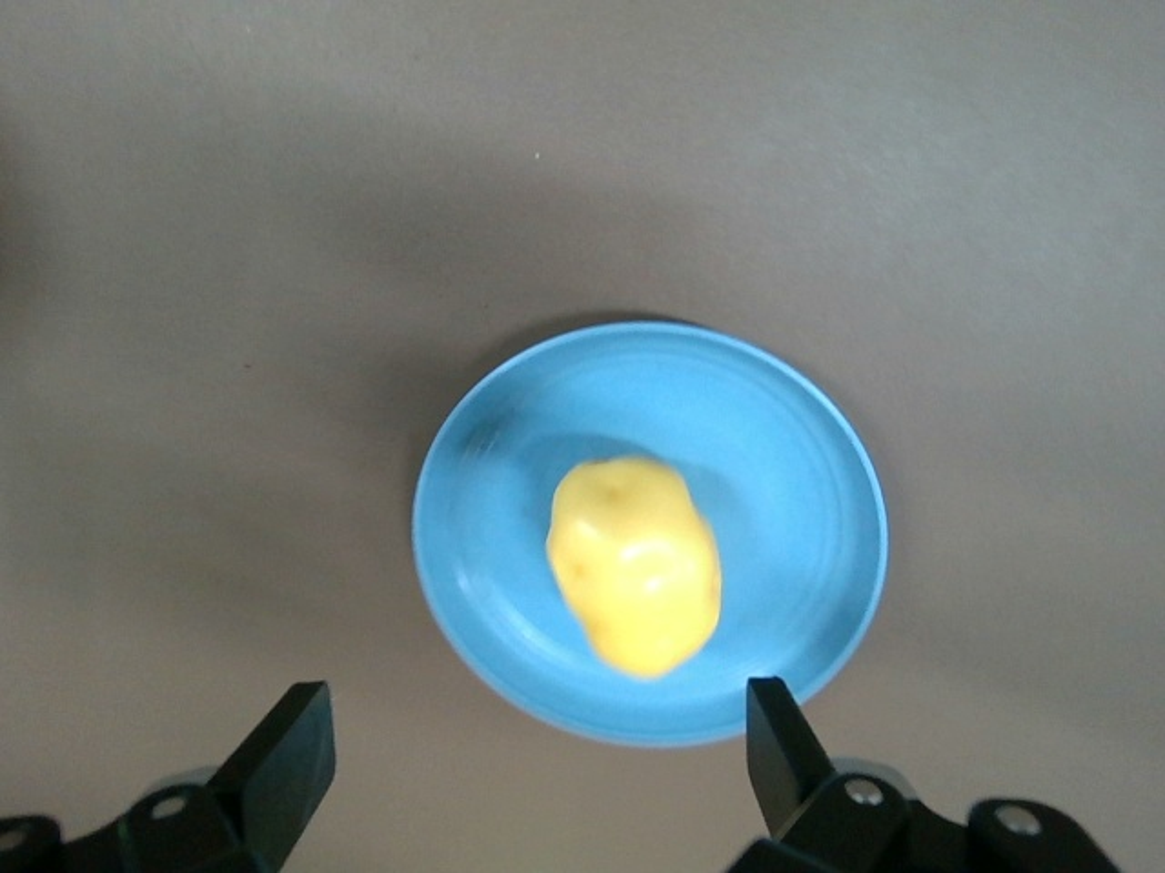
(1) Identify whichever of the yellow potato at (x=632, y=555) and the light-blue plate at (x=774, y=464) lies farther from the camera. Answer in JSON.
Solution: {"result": "light-blue plate"}
